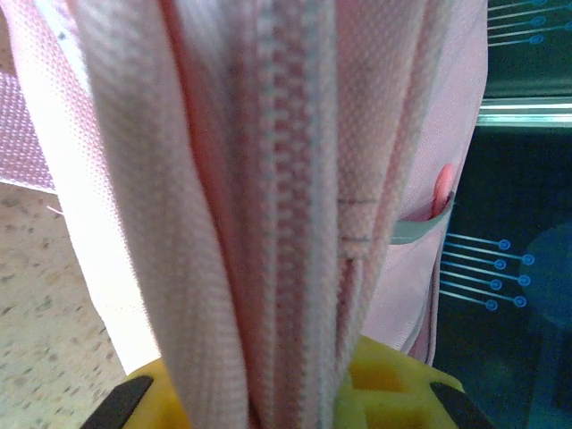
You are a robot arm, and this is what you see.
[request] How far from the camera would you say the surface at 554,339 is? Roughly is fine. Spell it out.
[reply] fifty-five centimetres
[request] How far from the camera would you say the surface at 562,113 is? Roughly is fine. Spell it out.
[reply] sixty-one centimetres
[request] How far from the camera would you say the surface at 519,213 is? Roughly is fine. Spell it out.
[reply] sixty-two centimetres
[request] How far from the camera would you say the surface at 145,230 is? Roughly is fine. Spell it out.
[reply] five centimetres
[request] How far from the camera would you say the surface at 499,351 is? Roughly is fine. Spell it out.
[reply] fifty-eight centimetres
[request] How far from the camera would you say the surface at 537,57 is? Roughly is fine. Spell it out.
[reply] fifty-five centimetres
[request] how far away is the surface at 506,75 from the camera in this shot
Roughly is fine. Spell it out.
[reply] sixty centimetres
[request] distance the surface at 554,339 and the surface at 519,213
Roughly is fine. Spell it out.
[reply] twenty-one centimetres
